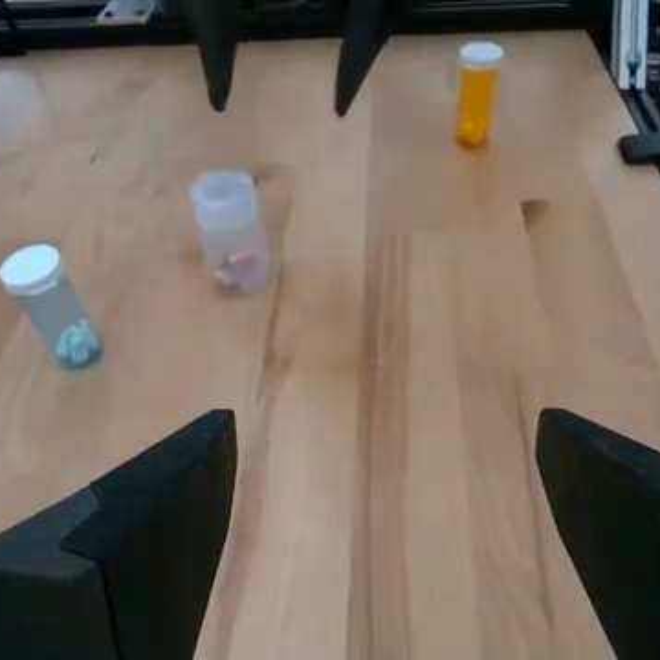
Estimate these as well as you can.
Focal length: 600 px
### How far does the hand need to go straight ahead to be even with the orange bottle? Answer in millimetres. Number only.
311

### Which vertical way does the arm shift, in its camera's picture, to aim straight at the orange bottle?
up

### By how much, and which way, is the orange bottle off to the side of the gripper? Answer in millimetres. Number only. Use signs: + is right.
82

